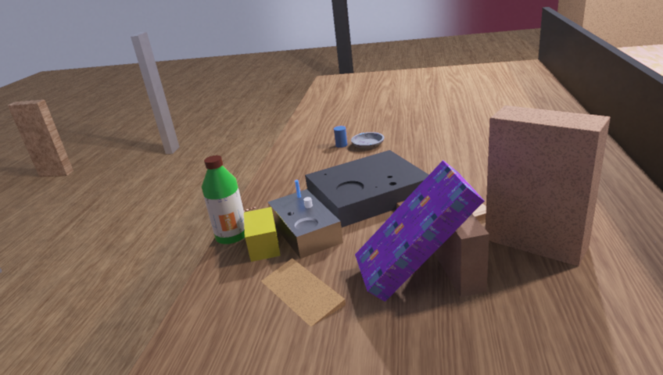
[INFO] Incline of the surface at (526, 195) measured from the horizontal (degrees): 90
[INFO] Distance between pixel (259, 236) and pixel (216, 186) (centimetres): 11.8
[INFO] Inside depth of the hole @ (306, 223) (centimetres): 0.6
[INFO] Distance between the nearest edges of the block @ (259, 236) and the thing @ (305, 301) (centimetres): 3.6
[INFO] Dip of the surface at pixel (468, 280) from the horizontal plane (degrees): 90
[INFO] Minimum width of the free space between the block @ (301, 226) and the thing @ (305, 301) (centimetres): 1.6
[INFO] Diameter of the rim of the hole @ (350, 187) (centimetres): 5.4
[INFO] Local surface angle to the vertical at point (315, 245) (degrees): 0
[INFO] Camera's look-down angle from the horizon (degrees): 28
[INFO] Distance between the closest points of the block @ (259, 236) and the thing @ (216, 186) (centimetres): 0.5
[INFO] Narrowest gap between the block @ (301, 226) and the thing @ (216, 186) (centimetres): 4.8
